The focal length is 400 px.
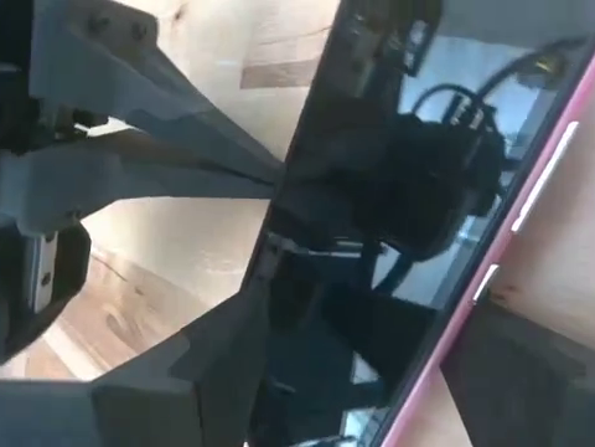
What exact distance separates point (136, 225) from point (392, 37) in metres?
0.15

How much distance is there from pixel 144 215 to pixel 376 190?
13.0 centimetres

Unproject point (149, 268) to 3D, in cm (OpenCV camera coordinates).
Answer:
(-6.7, 2.0, 18.3)

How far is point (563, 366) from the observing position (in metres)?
0.06

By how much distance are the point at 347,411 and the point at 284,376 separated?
0.02 metres

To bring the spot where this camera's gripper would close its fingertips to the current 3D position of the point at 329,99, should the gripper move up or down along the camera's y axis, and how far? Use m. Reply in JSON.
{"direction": "up", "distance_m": 0.052}

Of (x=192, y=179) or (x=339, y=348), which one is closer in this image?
(x=339, y=348)

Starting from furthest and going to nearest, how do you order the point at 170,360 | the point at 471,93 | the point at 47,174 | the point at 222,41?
the point at 222,41, the point at 47,174, the point at 471,93, the point at 170,360

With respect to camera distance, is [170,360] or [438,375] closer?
[170,360]

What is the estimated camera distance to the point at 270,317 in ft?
0.37

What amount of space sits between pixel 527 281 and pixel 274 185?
74 millimetres

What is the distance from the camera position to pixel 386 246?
91mm

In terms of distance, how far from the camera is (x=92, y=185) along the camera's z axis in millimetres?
122

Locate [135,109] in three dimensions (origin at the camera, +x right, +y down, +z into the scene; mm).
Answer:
(-46, -32, 114)

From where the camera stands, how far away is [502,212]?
2.96 inches

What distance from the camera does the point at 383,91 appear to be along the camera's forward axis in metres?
0.10

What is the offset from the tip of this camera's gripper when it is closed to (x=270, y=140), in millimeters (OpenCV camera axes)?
(-23, -47, 28)

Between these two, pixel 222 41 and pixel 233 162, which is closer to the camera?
pixel 233 162

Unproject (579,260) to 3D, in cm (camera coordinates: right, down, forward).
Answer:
(5.6, 0.7, 7.7)

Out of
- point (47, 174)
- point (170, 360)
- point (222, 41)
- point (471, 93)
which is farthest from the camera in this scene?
point (222, 41)

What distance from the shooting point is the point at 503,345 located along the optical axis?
0.230ft

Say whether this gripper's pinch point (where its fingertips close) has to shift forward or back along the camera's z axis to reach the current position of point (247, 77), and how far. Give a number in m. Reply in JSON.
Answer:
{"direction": "forward", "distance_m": 0.038}

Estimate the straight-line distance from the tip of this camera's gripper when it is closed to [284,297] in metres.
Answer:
0.02

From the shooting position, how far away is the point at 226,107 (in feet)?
0.50

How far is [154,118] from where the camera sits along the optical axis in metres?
0.12

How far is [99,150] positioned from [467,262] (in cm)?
10.4

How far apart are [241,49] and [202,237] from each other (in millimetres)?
73
